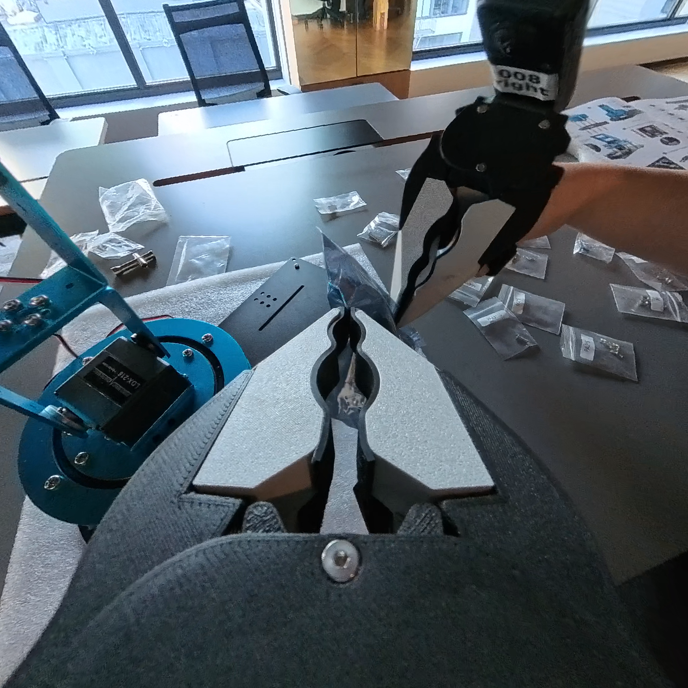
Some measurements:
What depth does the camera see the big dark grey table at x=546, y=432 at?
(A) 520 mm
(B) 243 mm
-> B
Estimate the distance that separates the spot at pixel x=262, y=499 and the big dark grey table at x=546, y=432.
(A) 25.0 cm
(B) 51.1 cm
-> A
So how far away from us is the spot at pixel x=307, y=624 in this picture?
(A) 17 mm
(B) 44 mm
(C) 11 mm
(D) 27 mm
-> B
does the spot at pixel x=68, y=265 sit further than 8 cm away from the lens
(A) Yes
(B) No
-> A
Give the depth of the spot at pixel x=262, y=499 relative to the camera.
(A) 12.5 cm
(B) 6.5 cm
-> B
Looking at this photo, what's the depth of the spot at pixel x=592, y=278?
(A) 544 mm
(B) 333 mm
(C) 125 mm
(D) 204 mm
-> B
